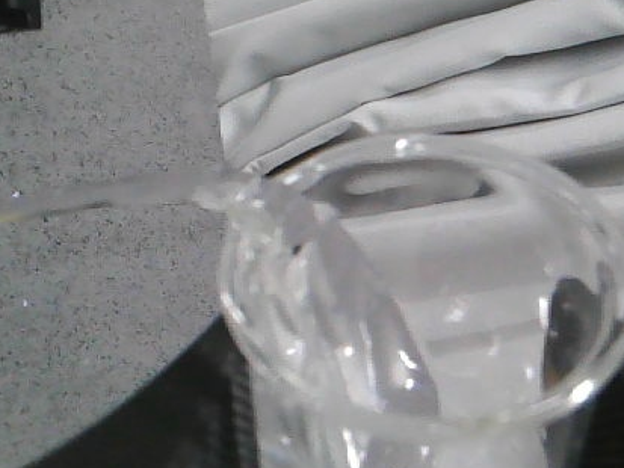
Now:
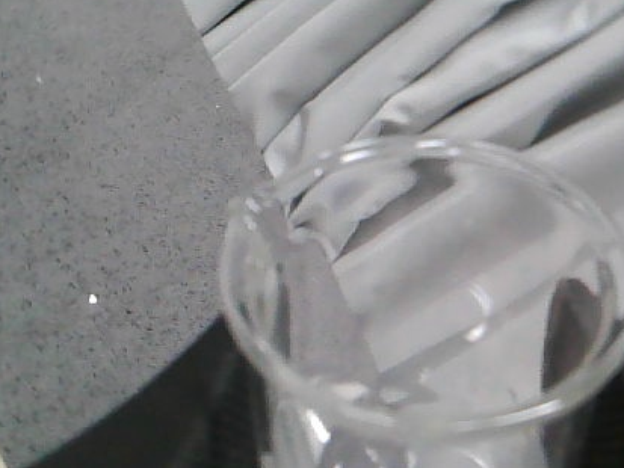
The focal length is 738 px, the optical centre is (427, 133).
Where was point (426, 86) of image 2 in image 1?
[405, 105]
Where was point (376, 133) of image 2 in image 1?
[341, 132]
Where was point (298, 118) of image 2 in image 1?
[266, 88]
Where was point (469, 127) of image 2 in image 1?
hidden
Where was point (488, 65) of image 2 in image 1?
[471, 105]
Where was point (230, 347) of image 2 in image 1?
on the gripper
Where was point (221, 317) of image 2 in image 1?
on the gripper
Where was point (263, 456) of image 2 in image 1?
moved
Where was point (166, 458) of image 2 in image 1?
on the gripper
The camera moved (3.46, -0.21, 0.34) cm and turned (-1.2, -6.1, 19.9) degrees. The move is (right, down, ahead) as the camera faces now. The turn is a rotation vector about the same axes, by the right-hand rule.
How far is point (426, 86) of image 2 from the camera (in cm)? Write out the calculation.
In image 1: (405, 105)
Lens distortion: small
With the camera's turn undone = (405, 105) rotated by (1.2, 6.1, -19.9) degrees = (471, 85)
Disparity in x = 471 - 426 = 45 px
Pixels from centre = 471 - 427 = 44 px
Depth = (focal length * move right - pixels from centre * move ahead) / disparity = (738 * 3.46 - 44 * 0.34) / 45 = (2553.48 - 14.96) / 45 = 2538.52 / 45 = 56.4 cm
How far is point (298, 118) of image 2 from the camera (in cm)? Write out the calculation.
In image 1: (266, 88)
Lens distortion: small
With the camera's turn undone = (266, 88) rotated by (1.2, 6.1, -19.9) degrees = (337, 117)
Disparity in x = 337 - 298 = 39 px
Pixels from centre = 337 - 427 = -90 px
Depth = (focal length * move right - pixels from centre * move ahead) / disparity = (738 * 3.46 - (-90) * 0.34) / 39 = (2553.48 - (-30.6)) / 39 = 2584.08 / 39 = 66.3 cm
